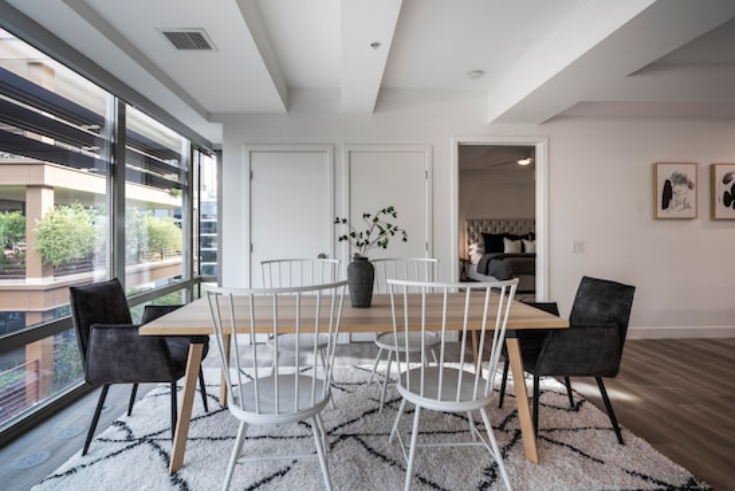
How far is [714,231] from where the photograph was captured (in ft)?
13.6

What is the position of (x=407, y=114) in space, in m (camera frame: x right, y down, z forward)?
(0.41, -1.37, 3.85)

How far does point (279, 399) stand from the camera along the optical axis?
154 centimetres

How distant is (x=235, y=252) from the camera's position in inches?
150

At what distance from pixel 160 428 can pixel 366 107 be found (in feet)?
10.2

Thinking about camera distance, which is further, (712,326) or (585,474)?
(712,326)

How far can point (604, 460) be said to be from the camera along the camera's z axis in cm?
187

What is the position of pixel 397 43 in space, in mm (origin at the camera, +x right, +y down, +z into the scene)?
(231, -1594, 2891)

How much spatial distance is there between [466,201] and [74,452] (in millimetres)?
7181

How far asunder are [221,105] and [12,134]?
1.83 metres

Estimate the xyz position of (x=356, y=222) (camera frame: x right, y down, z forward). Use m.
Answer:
(-0.13, -0.25, 3.83)

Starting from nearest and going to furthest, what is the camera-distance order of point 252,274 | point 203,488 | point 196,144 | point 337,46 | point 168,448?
1. point 203,488
2. point 168,448
3. point 337,46
4. point 252,274
5. point 196,144

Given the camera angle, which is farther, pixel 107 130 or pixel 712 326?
pixel 712 326

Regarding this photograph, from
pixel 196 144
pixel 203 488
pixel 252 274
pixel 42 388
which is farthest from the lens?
pixel 196 144

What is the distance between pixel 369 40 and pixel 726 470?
3.01 metres

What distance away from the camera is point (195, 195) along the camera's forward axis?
469cm

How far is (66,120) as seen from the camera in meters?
2.43

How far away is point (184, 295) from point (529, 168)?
666 cm

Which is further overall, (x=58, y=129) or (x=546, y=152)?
(x=546, y=152)

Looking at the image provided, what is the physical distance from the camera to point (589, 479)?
1.72 metres

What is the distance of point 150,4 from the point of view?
1980mm

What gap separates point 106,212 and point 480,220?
6586mm

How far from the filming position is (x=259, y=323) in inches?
65.1
